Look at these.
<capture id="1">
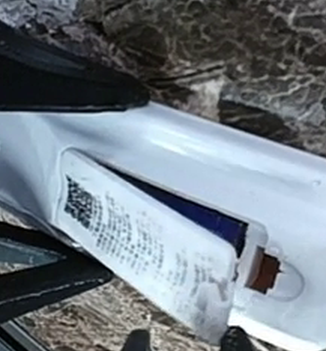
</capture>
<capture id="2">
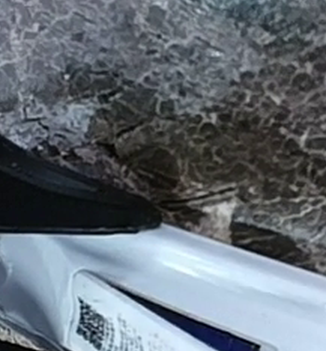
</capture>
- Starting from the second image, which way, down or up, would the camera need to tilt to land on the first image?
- down
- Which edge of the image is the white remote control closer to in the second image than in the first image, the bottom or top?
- bottom
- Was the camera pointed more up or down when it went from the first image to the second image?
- up
